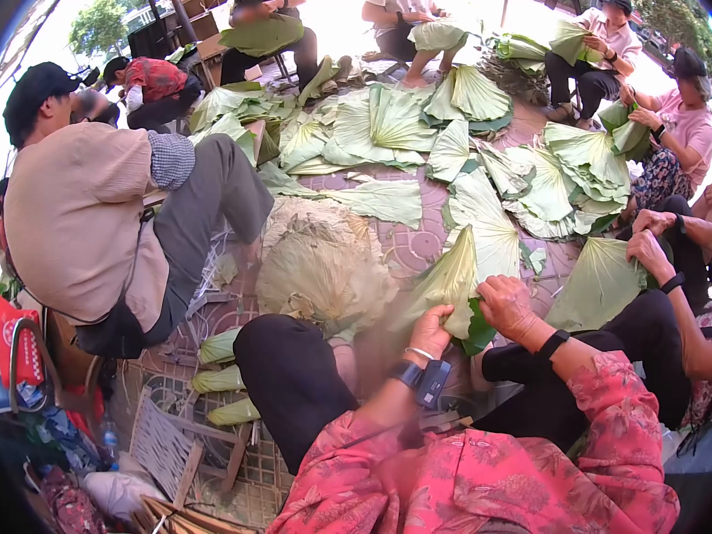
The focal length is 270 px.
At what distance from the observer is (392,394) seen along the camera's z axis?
353 mm

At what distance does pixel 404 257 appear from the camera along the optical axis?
2.724ft

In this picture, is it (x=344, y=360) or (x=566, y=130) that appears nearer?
(x=344, y=360)

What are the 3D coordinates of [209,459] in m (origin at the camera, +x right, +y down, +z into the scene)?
(-0.456, 0.594, 0.597)

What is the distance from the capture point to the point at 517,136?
980mm

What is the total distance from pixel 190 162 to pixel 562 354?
0.751 meters

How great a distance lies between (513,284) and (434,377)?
19.1 centimetres

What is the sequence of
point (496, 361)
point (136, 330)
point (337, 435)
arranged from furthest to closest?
point (496, 361) → point (136, 330) → point (337, 435)

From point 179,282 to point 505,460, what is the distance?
658 mm

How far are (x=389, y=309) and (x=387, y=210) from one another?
1.145 ft

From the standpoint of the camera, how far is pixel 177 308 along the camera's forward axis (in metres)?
0.518

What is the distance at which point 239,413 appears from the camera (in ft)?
1.993

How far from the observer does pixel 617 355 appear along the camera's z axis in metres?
0.233

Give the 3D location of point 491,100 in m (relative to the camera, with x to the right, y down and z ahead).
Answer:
(0.638, -0.786, 1.003)

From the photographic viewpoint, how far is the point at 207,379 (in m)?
0.657

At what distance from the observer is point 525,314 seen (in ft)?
1.184

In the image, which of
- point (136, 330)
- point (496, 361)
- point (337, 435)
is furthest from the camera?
point (496, 361)

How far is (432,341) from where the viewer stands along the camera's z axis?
16.17 inches

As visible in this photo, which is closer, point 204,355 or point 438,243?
point 204,355

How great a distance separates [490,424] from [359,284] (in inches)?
22.26

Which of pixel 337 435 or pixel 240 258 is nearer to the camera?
pixel 337 435

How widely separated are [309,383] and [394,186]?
782mm

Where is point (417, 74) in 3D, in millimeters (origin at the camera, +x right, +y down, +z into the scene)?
(315, -1002, 1148)
